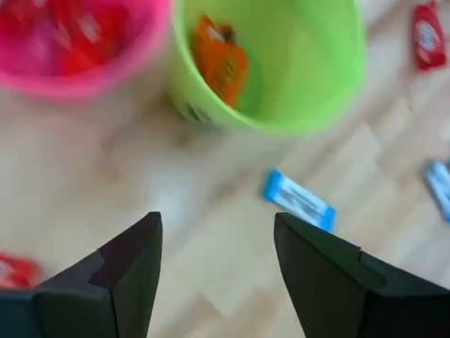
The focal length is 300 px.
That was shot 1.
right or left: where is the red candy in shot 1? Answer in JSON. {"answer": "right"}
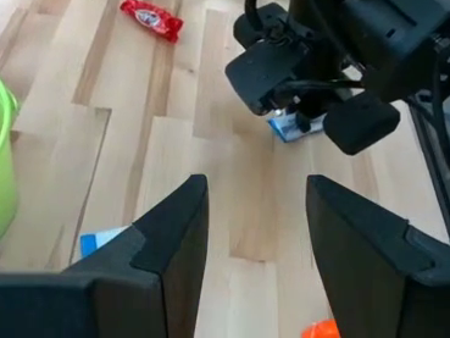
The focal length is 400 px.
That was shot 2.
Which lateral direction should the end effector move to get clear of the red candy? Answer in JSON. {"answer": "right"}
